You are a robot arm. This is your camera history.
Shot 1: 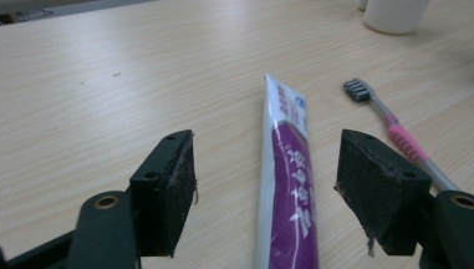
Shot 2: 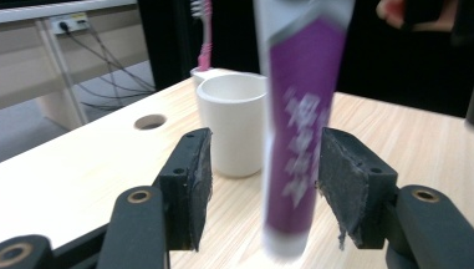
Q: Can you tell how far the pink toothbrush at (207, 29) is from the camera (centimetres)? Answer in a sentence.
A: Looking through the camera, the pink toothbrush at (207, 29) is about 29.9 cm away.
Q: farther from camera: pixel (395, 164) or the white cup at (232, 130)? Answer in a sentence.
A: Comparing the white cup at (232, 130) and pixel (395, 164), the more distant object is pixel (395, 164).
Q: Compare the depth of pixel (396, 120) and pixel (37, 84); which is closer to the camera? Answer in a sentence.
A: Of pixel (396, 120) and pixel (37, 84), the one in front from the camera's view is pixel (396, 120).
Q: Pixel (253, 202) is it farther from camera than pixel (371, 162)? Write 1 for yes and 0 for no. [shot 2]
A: 1
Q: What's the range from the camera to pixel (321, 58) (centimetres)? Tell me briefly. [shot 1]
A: The image puts pixel (321, 58) at a depth of 33.1 cm.
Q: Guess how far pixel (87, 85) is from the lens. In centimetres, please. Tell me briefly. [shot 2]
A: The depth of pixel (87, 85) is 215.9 cm.
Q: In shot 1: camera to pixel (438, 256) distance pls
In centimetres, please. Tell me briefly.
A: Pixel (438, 256) has a depth from the camera of 6.1 cm.
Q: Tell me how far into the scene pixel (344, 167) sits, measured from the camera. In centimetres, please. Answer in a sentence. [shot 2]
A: Relative to the camera, pixel (344, 167) sits at a depth of 8.0 cm.
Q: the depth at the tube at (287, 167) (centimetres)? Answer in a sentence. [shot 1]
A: The tube at (287, 167) appears at a camera distance of 16.7 cm.
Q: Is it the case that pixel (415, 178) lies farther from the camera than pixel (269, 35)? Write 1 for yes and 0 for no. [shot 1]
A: 0
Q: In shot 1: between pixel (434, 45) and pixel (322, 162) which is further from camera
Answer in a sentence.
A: Of pixel (434, 45) and pixel (322, 162), the one with the larger depth is pixel (434, 45).
